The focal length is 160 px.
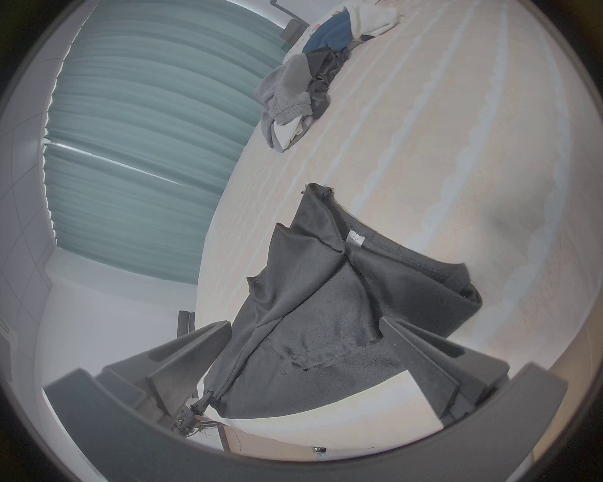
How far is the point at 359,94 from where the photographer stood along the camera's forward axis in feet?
0.655

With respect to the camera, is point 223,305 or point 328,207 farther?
point 223,305

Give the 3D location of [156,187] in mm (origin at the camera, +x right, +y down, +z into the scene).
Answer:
(-1451, -543, 1257)

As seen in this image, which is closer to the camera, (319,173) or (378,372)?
(378,372)

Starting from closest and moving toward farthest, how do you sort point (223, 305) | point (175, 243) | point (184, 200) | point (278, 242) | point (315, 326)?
point (315, 326), point (278, 242), point (223, 305), point (184, 200), point (175, 243)

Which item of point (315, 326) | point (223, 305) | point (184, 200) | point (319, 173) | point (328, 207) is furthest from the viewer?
point (184, 200)

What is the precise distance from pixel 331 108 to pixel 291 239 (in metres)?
0.270

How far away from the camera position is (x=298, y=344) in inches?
6.16

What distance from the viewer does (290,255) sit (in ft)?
0.645

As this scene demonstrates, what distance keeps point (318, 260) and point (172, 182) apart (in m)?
1.828

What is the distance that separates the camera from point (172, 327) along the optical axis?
5.564 ft

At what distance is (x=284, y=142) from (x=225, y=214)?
0.618m

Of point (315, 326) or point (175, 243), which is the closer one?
point (315, 326)

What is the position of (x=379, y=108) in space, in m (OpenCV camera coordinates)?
(0.102, -0.173, 0.163)

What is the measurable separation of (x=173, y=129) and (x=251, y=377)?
5.757 ft

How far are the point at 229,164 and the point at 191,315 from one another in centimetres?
210.5

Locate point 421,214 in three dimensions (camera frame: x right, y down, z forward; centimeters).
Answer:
(9.4, -2.1, 11.0)

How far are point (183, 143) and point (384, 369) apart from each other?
179.5 centimetres

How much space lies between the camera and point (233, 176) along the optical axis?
1043 millimetres

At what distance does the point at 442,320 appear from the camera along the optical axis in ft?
0.247

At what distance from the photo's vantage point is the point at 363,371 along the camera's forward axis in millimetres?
102

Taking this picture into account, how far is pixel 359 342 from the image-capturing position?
4.39 inches

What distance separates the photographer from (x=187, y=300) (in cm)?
206.0
